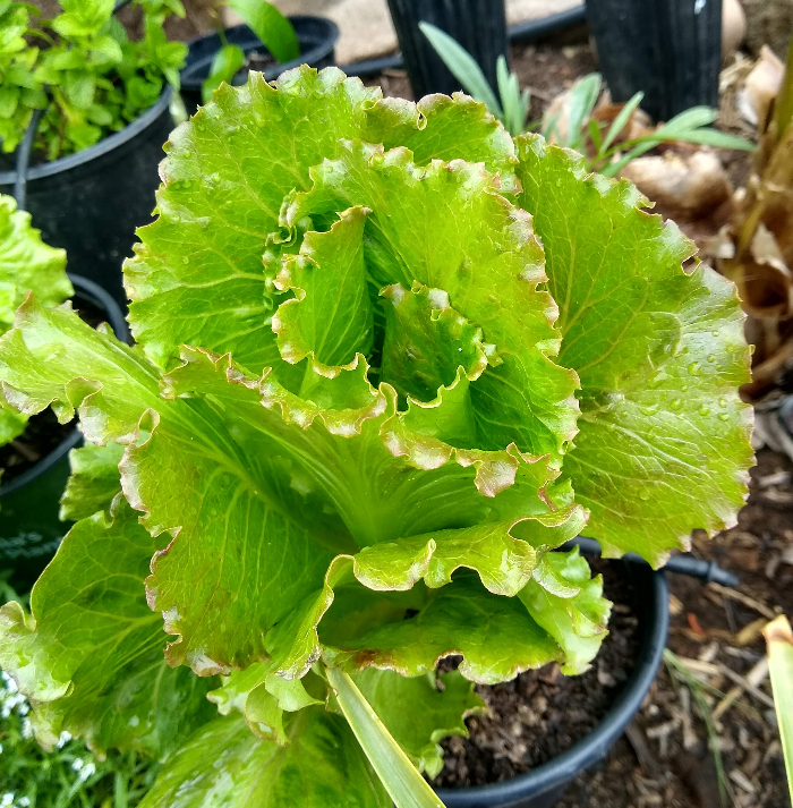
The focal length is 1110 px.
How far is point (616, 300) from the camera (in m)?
0.46
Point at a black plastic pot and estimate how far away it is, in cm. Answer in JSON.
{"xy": [248, 41], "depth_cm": 110.1}
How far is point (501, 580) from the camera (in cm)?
39.7
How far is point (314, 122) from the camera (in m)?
0.44
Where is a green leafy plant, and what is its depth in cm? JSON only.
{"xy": [578, 111], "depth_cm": 76.1}
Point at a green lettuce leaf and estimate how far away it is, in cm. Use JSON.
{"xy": [640, 359], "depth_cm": 46.5}
